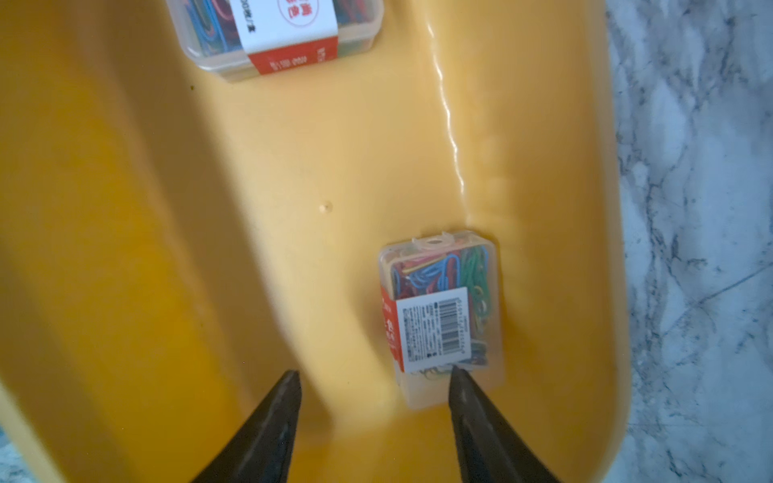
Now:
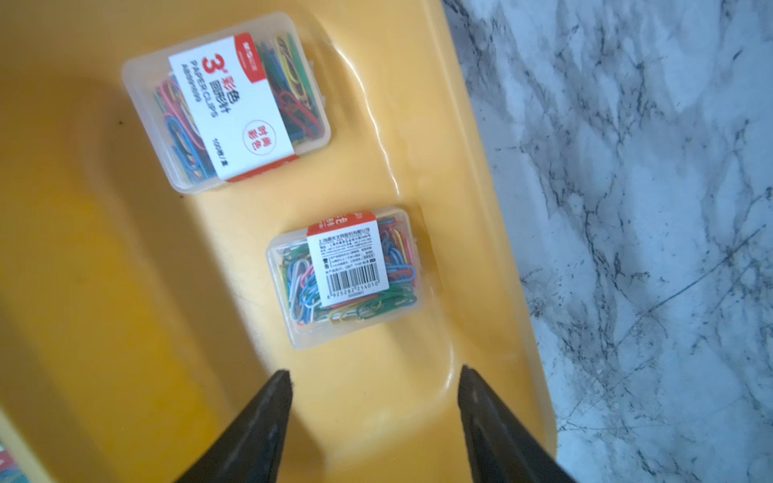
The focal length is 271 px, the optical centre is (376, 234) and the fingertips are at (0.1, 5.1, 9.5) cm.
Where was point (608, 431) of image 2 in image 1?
[640, 427]
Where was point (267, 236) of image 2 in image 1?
[294, 164]
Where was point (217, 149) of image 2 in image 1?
[244, 9]
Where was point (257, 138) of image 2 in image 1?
[295, 3]
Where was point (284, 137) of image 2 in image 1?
[328, 7]
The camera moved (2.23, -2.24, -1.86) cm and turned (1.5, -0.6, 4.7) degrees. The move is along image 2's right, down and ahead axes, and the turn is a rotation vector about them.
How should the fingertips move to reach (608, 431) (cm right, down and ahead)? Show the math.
In image 1: (640, 427)
Lens distortion: small
With the camera's turn undone = (640, 427) rotated by (-1.5, 0.6, -4.7) degrees = (666, 417)
Shift in x = 666 - 608 = 58 px
Pixels from centre = 666 - 376 = 290 px
Depth = (focal length * move right - pixels from centre * move ahead) / shift = (271 * 2.23 - 290 * (-1.86)) / 58 = (604.33 - (-539.4)) / 58 = 1143.73 / 58 = 19.7 cm
Right of the camera ~ 16.9 cm
Down from the camera ~ 13.4 cm
From the fingertips = (right, down, depth) - fingertips = (16.9, 13.4, 19.7) - (0.1, 5.1, 9.5) = (16.8, 8.3, 10.2) cm
Between the fingers? no
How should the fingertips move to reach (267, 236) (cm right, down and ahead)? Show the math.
In image 1: (294, 164)
Lens distortion: small, but non-square pixels can throw off triangulation
Depth ~ 14.4 cm
Right of the camera = (x - centre x) * depth / focal length = (267 - 376) * 14.4 / 271 = -5.8 cm
Down from the camera = (y - centre y) * depth / focal length = (236 - 234) * 14.4 / 271 = 0.1 cm
From the fingertips = (right, down, depth) - fingertips = (-5.8, 0.1, 14.4) - (0.1, 5.1, 9.5) = (-5.9, -5.0, 4.9) cm
Between the fingers? no
